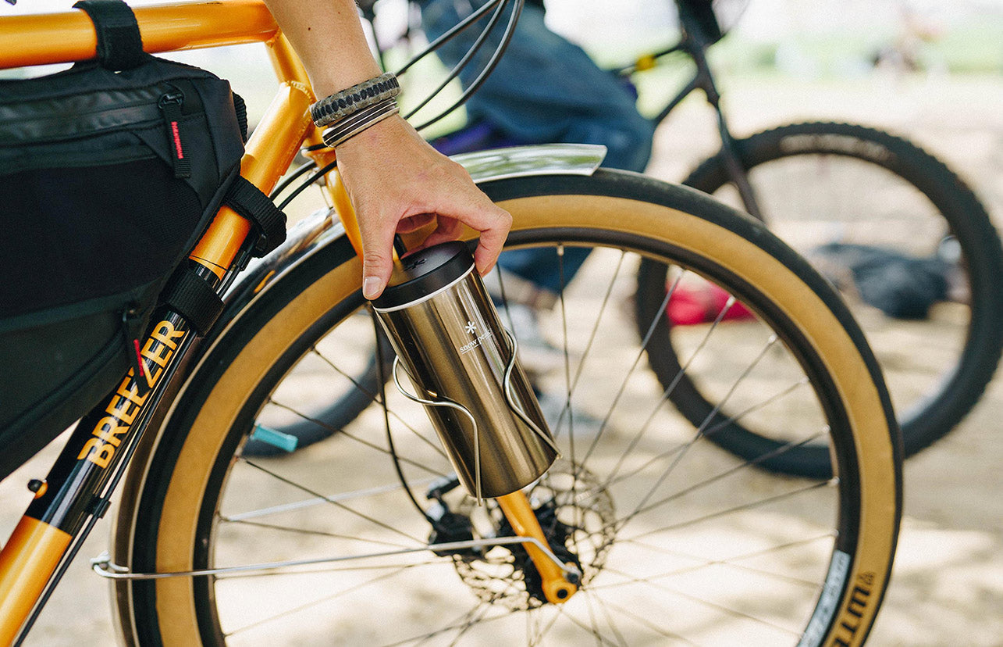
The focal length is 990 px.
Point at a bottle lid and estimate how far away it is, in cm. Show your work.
Position in the image: (425, 274)
Endpoints: (373, 305), (468, 249)
Size in pixels = sqrt((468 - 373)^2 + (305 - 249)^2) = 110 px
Physical size: about 8.3 cm
Depth = focal length * physical size / size in pixels = 990 * 8.3 / 110 = 74.7 cm
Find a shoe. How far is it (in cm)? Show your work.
Position in the image: (530, 340)
Endpoints: (507, 305), (549, 371)
Size in pixels = sqrt((549 - 507)^2 + (371 - 305)^2) = 78 px
Physical size: about 14.7 cm
Depth = focal length * physical size / size in pixels = 990 * 14.7 / 78 = 186.6 cm
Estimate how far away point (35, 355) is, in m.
0.671
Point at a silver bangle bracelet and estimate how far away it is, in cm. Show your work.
Position in the image: (359, 122)
Endpoints: (324, 141), (396, 101)
Size in pixels = sqrt((396 - 324)^2 + (141 - 101)^2) = 82 px
Physical size: about 6.0 cm
Depth = focal length * physical size / size in pixels = 990 * 6.0 / 82 = 72.4 cm
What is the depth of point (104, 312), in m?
0.690
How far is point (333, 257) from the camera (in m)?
0.845
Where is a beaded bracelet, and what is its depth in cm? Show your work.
Position in the image: (354, 99)
Endpoints: (312, 116), (396, 81)
Size in pixels = sqrt((396 - 312)^2 + (116 - 81)^2) = 91 px
Physical size: about 6.6 cm
Depth = focal length * physical size / size in pixels = 990 * 6.6 / 91 = 71.8 cm
